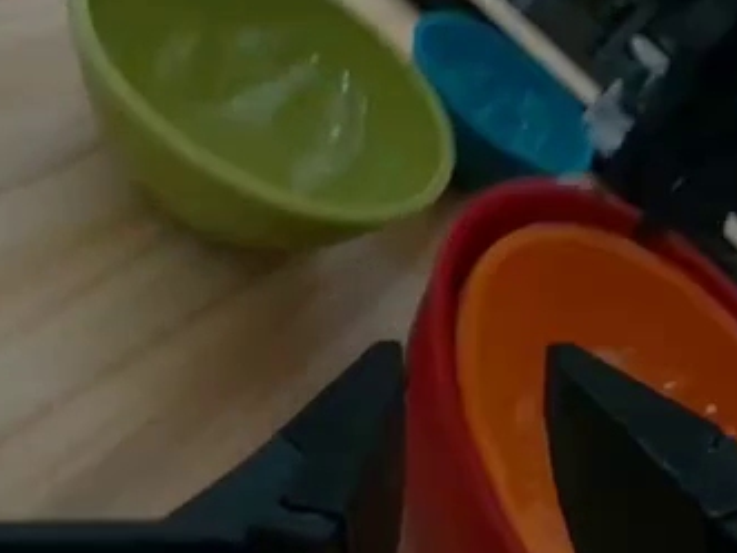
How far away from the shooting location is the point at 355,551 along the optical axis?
0.07m

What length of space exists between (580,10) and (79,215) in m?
3.21

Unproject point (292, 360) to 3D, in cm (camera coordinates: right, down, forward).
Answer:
(-3.3, 3.7, 32.8)

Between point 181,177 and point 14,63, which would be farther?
point 14,63

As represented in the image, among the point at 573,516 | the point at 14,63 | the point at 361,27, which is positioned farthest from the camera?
the point at 361,27

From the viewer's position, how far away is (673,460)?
0.07 m

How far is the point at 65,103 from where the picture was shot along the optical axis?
0.35 metres

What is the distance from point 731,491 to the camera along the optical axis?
6.2cm

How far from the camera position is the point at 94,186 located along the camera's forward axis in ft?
1.08

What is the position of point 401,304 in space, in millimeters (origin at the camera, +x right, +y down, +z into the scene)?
(19, 15, 385)

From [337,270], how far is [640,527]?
1.010 feet

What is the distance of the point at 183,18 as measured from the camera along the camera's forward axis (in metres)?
0.36

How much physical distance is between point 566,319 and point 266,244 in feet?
0.51

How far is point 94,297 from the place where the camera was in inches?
11.69

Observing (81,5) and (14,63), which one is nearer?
(81,5)

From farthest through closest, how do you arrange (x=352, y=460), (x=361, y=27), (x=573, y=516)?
(x=361, y=27)
(x=573, y=516)
(x=352, y=460)

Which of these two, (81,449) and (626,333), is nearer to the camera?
(81,449)

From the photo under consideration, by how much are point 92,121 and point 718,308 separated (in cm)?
32.5

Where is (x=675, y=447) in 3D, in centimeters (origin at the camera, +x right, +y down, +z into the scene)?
(3.1, 1.7, 7.1)

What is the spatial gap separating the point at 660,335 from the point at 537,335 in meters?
0.07

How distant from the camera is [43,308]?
28.3cm

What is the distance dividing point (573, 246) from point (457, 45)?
238mm

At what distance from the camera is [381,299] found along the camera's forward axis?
380 mm
